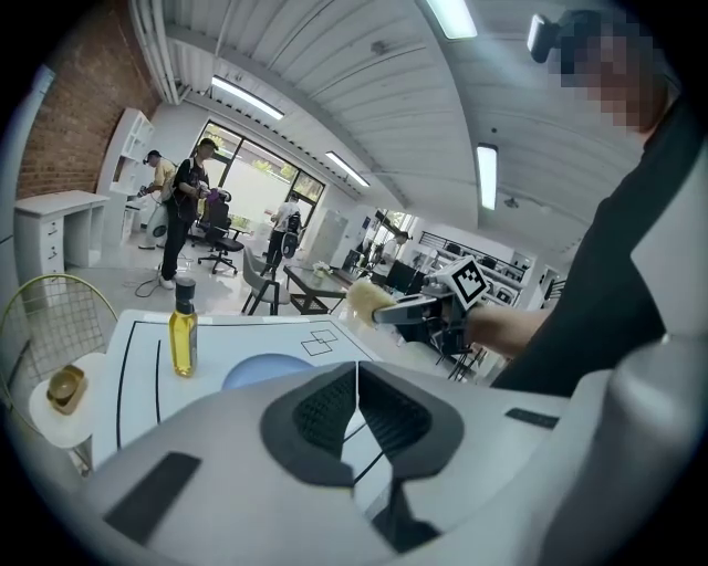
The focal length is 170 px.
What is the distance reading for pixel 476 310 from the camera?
24.2cm

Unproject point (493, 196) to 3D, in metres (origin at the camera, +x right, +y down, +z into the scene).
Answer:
(1.759, -1.092, 1.628)

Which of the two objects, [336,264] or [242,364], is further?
[336,264]

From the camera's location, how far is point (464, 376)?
2395 millimetres

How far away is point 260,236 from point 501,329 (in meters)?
4.566

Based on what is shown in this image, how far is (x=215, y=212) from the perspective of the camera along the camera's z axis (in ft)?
6.606

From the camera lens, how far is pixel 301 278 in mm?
1631

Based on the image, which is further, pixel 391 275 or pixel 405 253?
pixel 405 253

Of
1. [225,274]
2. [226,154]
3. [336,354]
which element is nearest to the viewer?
[336,354]

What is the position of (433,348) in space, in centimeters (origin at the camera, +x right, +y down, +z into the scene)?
(155.2, 135.4, 304.8)

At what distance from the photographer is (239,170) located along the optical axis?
9.672 feet

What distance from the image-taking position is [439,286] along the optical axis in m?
0.258

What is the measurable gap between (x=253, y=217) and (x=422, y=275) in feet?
13.227

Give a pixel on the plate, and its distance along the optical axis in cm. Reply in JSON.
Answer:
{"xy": [261, 370], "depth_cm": 34.3}

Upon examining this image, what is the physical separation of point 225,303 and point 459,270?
2.246m

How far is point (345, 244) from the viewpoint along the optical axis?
198.21 inches

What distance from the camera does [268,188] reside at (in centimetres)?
355.8

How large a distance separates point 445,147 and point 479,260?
208.8 centimetres
